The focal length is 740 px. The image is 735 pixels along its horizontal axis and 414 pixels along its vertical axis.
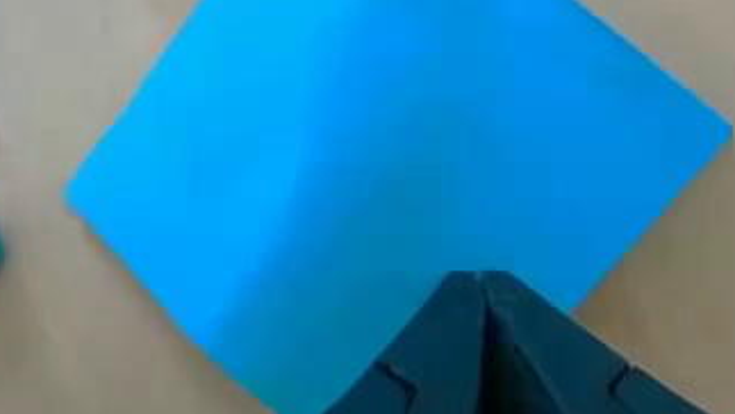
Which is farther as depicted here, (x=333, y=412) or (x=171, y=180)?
(x=171, y=180)

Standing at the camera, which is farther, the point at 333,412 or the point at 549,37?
the point at 549,37

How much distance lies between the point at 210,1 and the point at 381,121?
30 millimetres

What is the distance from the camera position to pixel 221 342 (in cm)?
9.9

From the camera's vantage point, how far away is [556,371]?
2.83 inches

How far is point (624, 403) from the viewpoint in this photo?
0.214 feet

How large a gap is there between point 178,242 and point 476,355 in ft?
0.149

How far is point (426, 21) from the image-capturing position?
0.295ft

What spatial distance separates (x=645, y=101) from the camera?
87mm

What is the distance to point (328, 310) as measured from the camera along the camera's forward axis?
0.095 m

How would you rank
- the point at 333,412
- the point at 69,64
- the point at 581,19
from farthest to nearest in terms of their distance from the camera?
the point at 69,64 → the point at 581,19 → the point at 333,412

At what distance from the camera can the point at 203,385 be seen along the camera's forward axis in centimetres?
10.2

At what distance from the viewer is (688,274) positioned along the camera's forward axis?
0.090m

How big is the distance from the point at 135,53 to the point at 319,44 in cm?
2.8

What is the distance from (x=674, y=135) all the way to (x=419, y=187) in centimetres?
3.2

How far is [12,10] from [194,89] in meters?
0.034

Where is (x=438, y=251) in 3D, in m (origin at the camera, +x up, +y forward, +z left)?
(-0.005, 0.092, -0.009)

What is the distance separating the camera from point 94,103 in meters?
0.106

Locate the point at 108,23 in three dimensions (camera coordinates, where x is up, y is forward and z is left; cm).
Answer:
(2.6, 10.6, 3.7)

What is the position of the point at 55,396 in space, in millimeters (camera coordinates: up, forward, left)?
(-27, 108, 44)

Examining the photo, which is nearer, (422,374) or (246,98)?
(422,374)

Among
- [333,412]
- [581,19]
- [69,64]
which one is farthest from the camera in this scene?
[69,64]
